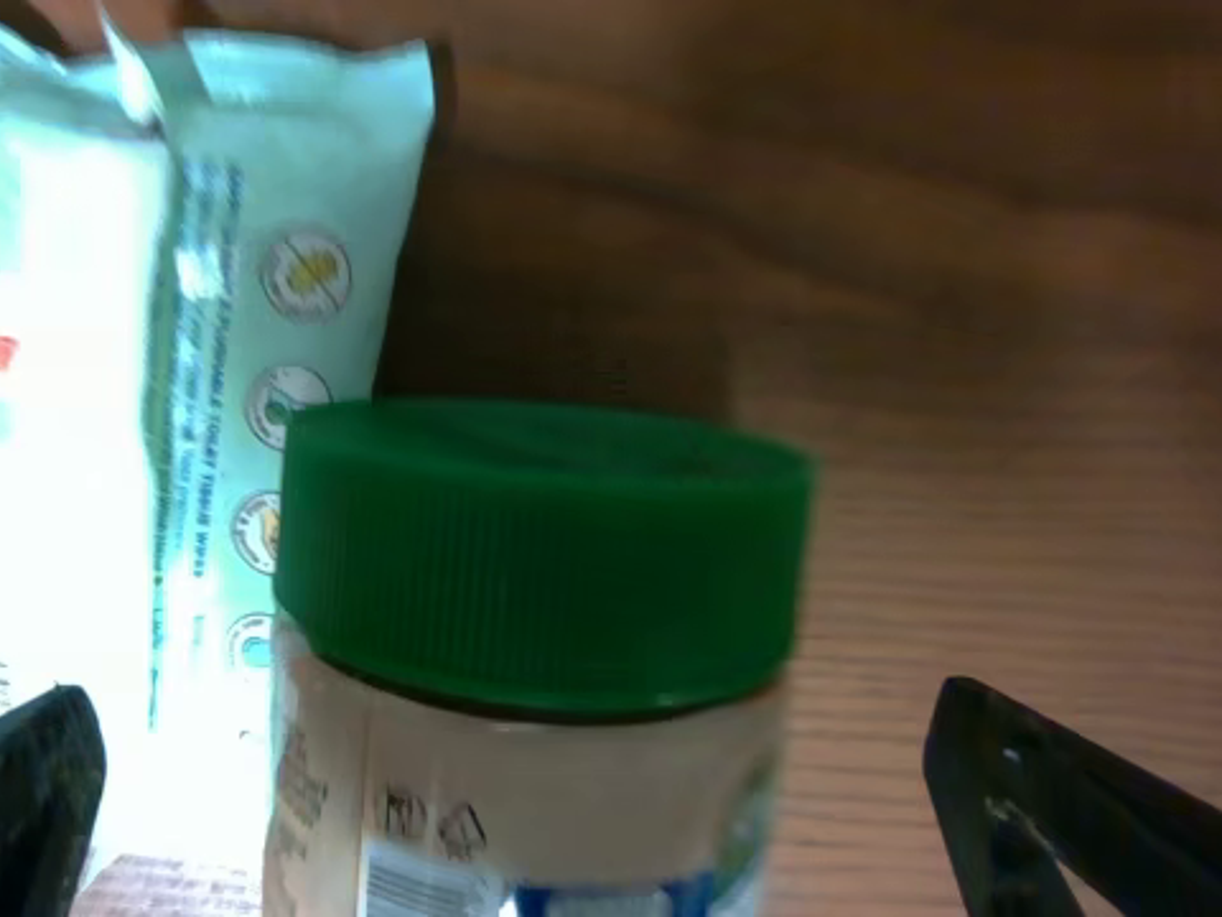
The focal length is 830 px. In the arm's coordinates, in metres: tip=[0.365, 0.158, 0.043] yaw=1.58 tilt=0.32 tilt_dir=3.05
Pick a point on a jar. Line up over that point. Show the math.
Jar: pixel (540, 564)
Where the gripper would land: (499, 757)
Offset right in the picture ~ 0.003 m
Offset up in the picture ~ 0.026 m
Picture right, in the arm's axes = (cos(yaw), sin(yaw)) = (cos(1.58), sin(1.58)) = (-0.009, 1.000)
Picture up, in the arm's axes = (-sin(yaw), cos(yaw)) = (-1.000, -0.009)
Move = offset right * picture right + offset up * picture up = 0.003 * (-0.009, 1.000) + 0.026 * (-1.000, -0.009) = (-0.026, 0.003) m
Target = tip + move = (0.365, 0.158) + (-0.026, 0.003) = (0.339, 0.161) m
Distance to move = sqrt((-0.026)**2 + 0.003**2) = 0.026 m
Lined up already (within 0.02 m)? 0.026 >= 0.02, so no
